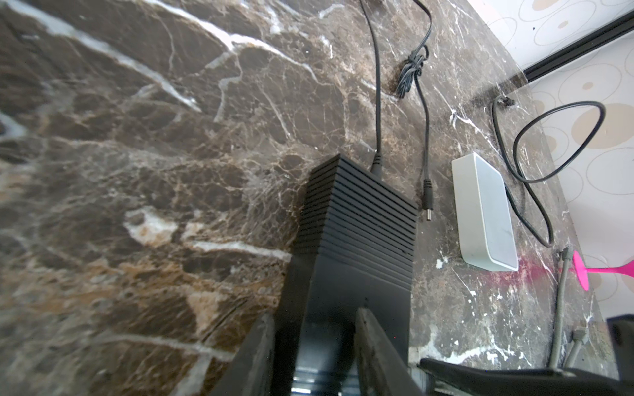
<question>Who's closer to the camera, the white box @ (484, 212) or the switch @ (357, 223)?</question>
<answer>The switch.</answer>
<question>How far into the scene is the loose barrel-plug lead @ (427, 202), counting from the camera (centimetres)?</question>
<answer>19.1cm.</answer>
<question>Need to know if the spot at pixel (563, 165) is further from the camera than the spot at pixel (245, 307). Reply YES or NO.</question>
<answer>YES.</answer>
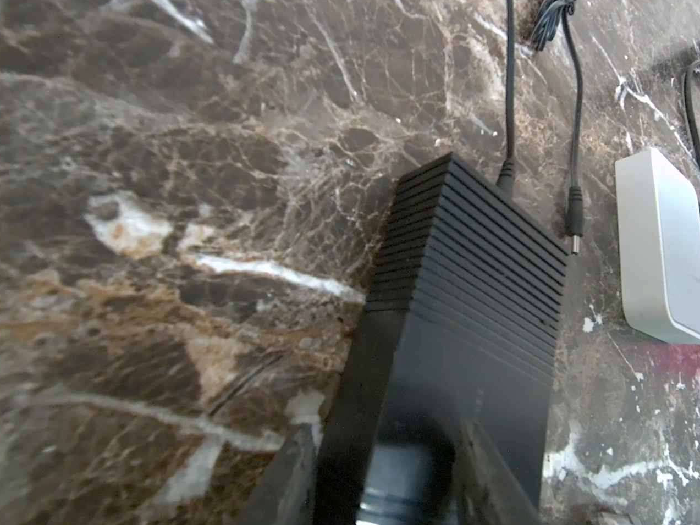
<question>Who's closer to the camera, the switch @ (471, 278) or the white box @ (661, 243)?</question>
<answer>The switch.</answer>
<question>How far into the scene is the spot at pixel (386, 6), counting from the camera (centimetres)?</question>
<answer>14.3cm.</answer>
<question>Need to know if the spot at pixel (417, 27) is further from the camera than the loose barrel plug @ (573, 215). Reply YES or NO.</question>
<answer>NO.</answer>
